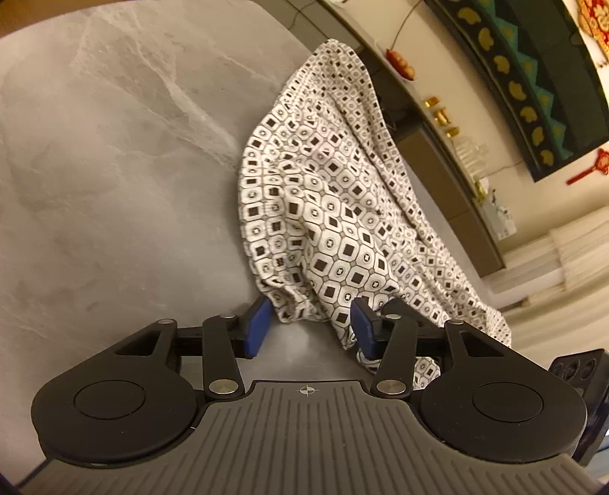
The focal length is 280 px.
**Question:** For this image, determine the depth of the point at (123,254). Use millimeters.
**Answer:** Roughly 138 millimeters.

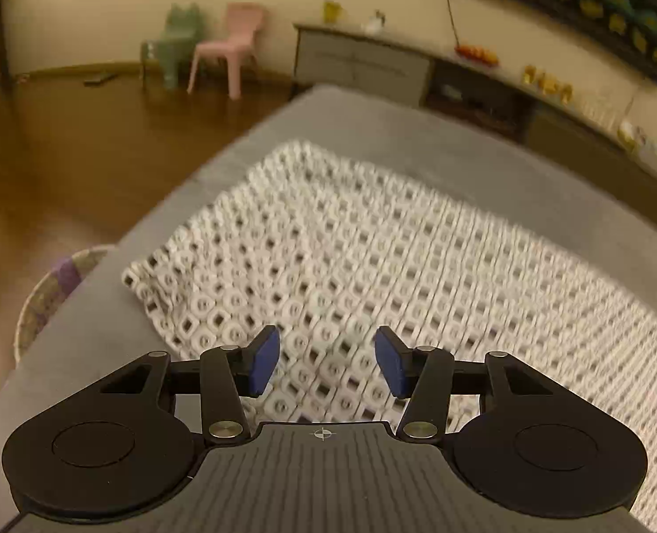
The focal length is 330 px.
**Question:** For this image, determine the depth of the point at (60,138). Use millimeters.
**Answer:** Roughly 1283 millimeters.

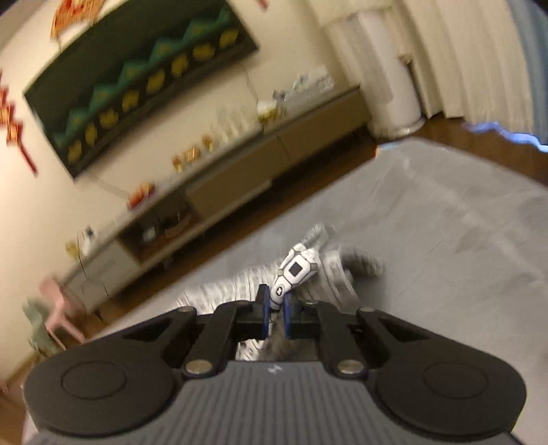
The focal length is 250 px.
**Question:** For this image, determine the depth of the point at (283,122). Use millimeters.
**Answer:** Roughly 1349 millimeters.

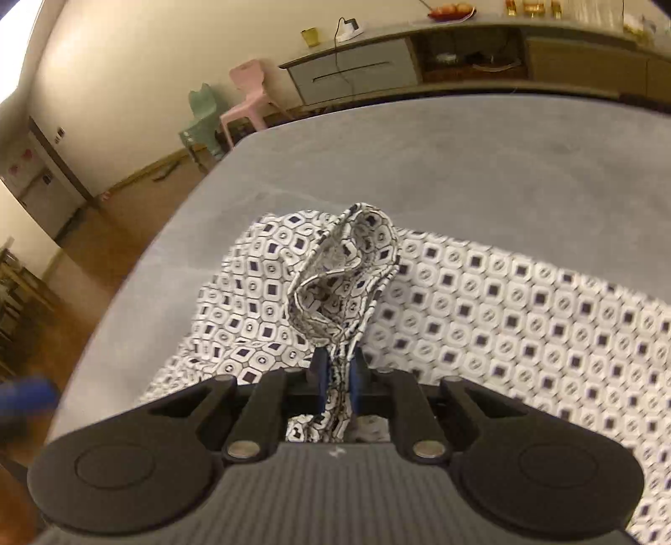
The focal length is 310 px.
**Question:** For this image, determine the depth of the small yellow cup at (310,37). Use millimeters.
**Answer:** Roughly 1437 millimeters.

